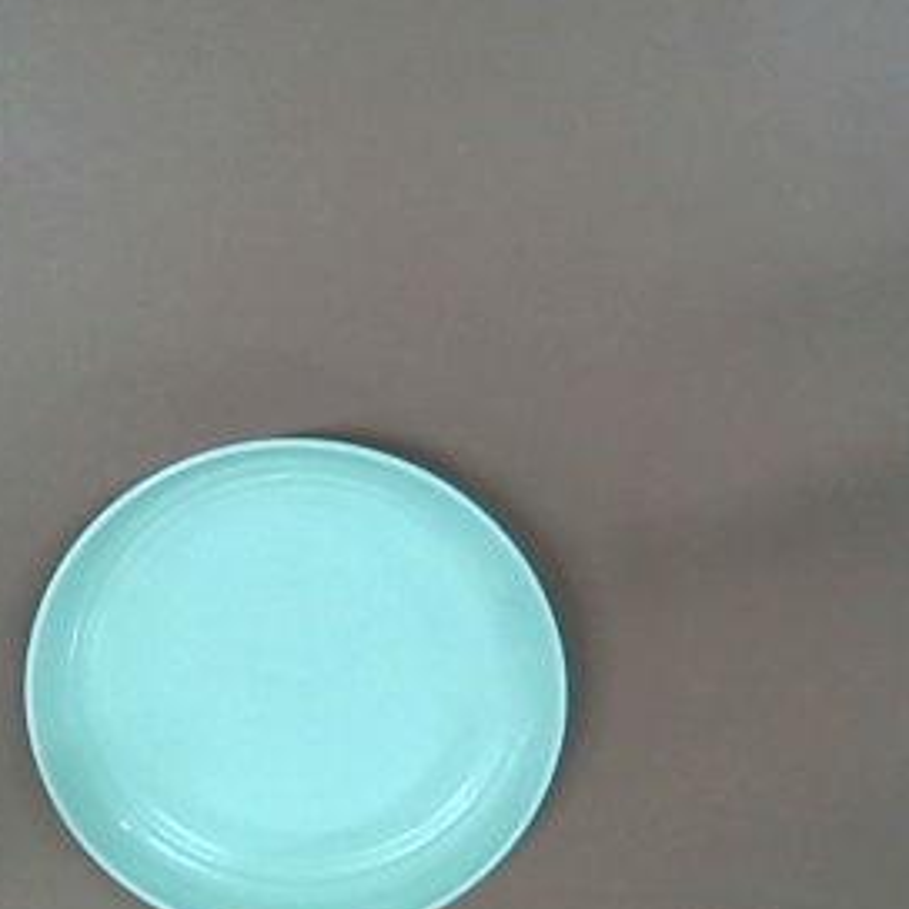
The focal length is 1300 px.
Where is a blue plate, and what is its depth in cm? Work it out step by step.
Location: (295, 676)
Edge pixels: (111, 507), (482, 878)
Size in the image = √((482 - 111)² + (878 - 507)²) = 525 px
Real size ≈ 19.9 cm
Distance = focal length · real size / size in the image = 1300 · 19.9 / 525 = 49.3 cm
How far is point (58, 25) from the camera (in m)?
0.440
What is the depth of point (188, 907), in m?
0.498
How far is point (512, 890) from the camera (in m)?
0.520
